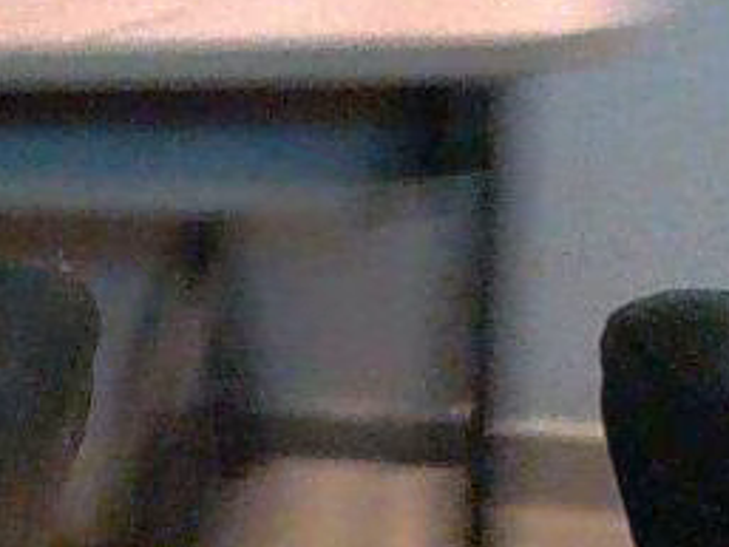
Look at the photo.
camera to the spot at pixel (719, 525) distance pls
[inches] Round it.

3 inches

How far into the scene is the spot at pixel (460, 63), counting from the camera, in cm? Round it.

32 centimetres

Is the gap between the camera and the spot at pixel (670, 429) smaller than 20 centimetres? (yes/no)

yes

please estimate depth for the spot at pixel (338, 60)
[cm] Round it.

32 centimetres

